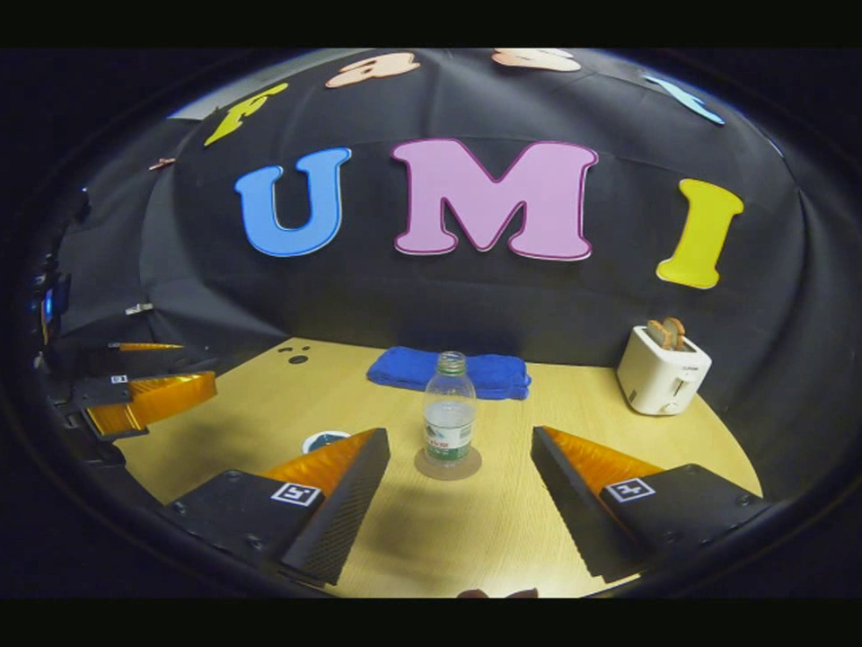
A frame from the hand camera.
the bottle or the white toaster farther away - the white toaster
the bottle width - 59 millimetres
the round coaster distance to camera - 372 millimetres
